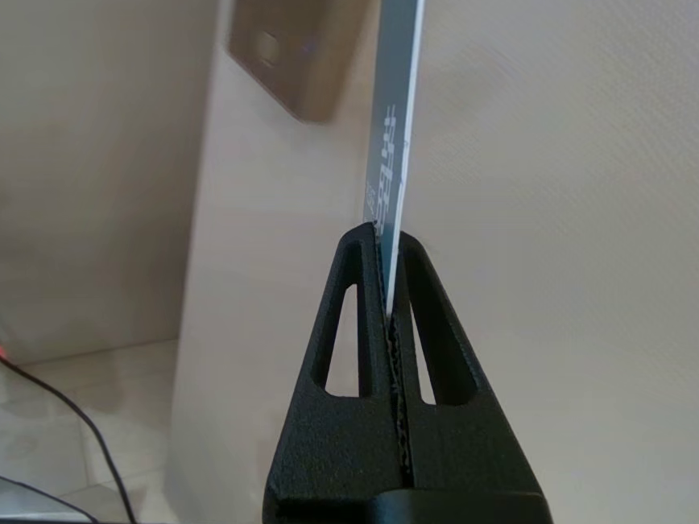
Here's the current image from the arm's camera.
**Tell me the distance from the viewpoint to point column 135, row 513. (Unit: cm) Round it.**
84 cm

**I need to know if point column 108, row 313 is closer than 200 cm to the camera. (Y/N)**
Y

**Estimate how far from the lens point column 110, row 120 is. (Unit: cm) Round it.**
69 cm

**Next, the distance between point column 113, row 81 and point column 108, row 313. (Unit: cm) Round it.**
46 cm

**in the picture how much farther away point column 289, row 209 is than point column 477, row 38
(Unit: cm) Round it.**
12 cm

**Ranking point column 213, row 312 and point column 113, row 81 by distance from the camera, which comes out farther?**
point column 113, row 81

**Estimate how far point column 477, row 38 lies from point column 135, row 513 in the physical scene. (Unit: cm) Round it.**
91 cm

